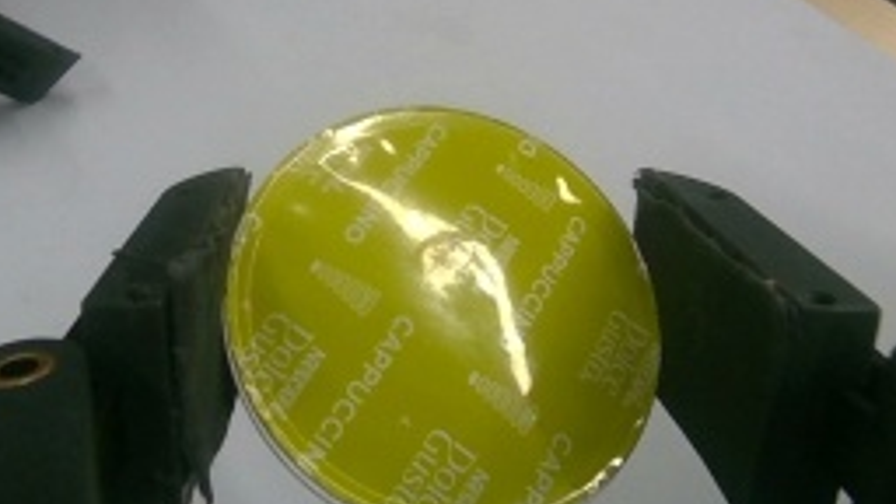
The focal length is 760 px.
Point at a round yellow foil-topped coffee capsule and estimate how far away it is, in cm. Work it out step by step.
Position in the image: (446, 330)
Edges: (229, 325), (656, 325)
Apparent span = 656 - 229 = 427 px
Actual span: about 4.9 cm
Distance = focal length * actual span / apparent span = 760 * 4.9 / 427 = 8.7 cm
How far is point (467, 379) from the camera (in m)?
0.082
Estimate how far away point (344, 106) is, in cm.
28.5
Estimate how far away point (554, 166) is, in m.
0.093
